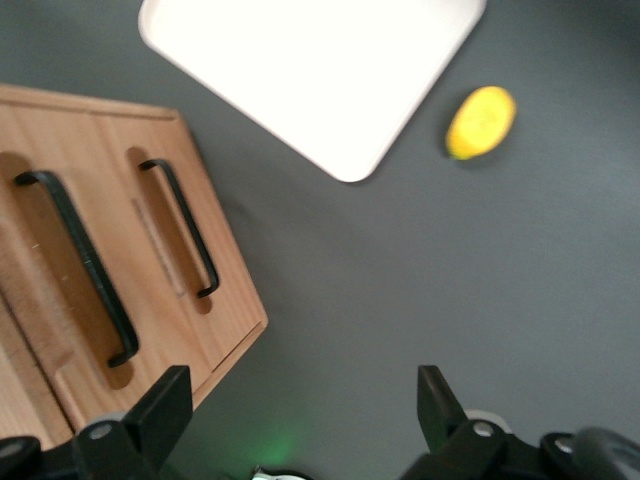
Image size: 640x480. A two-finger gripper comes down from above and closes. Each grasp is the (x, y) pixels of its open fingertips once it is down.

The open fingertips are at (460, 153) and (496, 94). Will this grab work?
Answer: No

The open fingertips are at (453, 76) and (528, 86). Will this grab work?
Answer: No

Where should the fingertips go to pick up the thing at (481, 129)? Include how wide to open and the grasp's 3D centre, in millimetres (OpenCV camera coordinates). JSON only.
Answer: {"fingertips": [[448, 113], [508, 137]], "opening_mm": 73, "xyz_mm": [176, -132, 439]}

